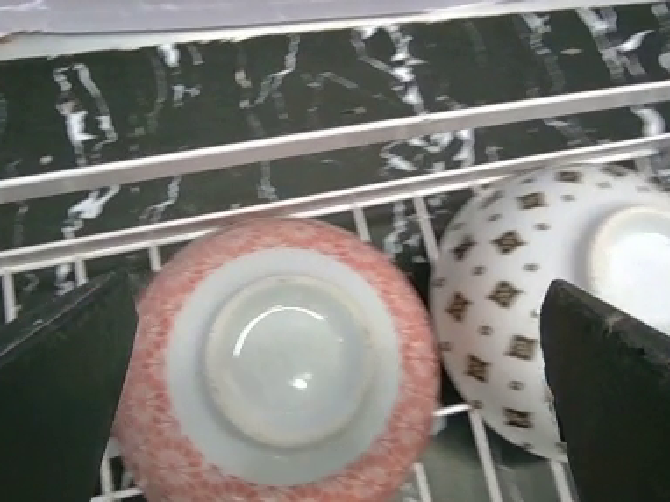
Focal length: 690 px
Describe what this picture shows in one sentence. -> Two patterned bowls rest upside down on a white wire rack in front of a dark marbled surface, with black gripper fingers at the sides.
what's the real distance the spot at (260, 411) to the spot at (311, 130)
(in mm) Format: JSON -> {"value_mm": 170}
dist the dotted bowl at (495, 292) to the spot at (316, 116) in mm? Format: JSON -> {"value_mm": 139}
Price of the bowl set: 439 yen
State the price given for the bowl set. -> 439 yen
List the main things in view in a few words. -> Two upside-down bowls, white wire rack, dark marbled surface, black gripper fingers
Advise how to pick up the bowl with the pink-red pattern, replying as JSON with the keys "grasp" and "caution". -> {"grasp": "close gently on the raised foot ring and lift straight up", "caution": "it may be breakable, so avoid squeezing hard or knocking the bowl beside it"}
